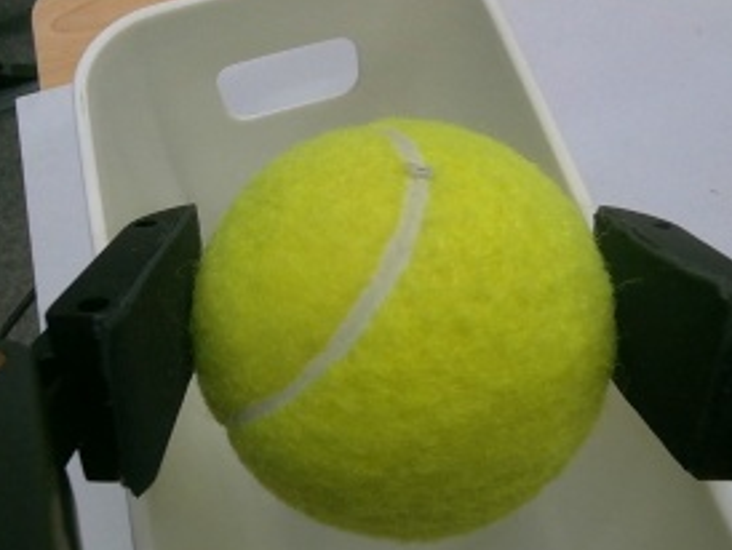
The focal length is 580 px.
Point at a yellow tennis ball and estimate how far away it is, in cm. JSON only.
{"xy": [402, 303], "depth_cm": 6.1}
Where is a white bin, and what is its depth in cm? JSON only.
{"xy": [388, 44], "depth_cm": 15.9}
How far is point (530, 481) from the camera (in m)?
0.074
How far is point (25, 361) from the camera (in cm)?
7.2
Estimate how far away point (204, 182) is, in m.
0.185
